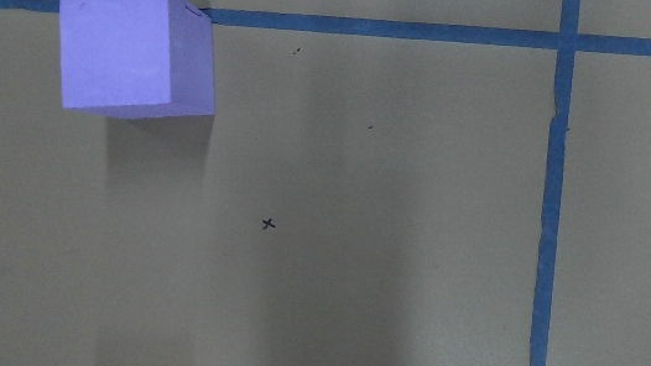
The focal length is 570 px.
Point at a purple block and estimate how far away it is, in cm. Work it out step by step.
Position in the image: (137, 46)
Opposite edges: (61, 57), (211, 51)
Size in the image = sqrt((211 - 61)^2 + (57 - 51)^2) = 150 px
True size: about 8.0 cm
Depth = focal length * true size / size in the image = 570 * 8.0 / 150 = 30.4 cm
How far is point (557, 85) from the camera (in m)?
0.33
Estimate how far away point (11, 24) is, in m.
0.37
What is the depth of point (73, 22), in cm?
29.9
